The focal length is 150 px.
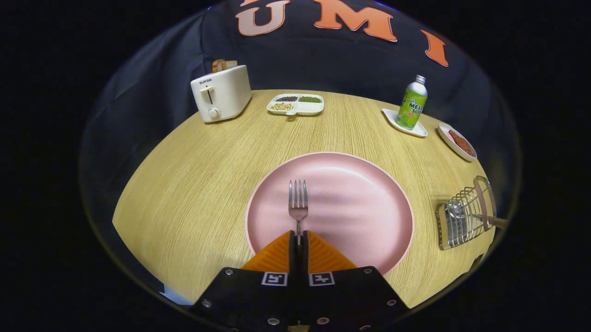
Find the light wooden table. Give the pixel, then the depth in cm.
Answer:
[194, 184], 21.1 cm

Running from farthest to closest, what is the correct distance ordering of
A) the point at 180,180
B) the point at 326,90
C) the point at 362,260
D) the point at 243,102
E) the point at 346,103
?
the point at 326,90, the point at 346,103, the point at 243,102, the point at 180,180, the point at 362,260

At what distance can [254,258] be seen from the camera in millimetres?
89

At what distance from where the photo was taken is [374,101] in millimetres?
486

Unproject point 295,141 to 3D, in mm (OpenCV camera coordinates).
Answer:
(-8, -70, 290)

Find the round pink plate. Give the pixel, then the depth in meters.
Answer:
(369, 184), 0.207 meters

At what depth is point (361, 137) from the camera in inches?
11.97

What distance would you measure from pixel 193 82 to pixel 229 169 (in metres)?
0.30

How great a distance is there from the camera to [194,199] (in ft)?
0.62

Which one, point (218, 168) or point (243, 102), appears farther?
point (243, 102)

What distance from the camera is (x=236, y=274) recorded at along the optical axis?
6.1cm

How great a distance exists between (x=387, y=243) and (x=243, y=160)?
266 mm

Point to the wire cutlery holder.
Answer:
(461, 221)

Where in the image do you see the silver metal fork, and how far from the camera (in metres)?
(298, 203), 0.182 metres

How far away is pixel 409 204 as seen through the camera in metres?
0.15

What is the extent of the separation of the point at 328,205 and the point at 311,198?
0.02 metres

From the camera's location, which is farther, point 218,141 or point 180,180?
point 218,141

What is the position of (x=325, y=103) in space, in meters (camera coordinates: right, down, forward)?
(0.086, -0.258, 0.438)

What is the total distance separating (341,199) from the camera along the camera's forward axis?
7.63 inches

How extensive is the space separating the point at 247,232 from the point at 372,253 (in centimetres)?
14.4

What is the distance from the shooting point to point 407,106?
28.8cm
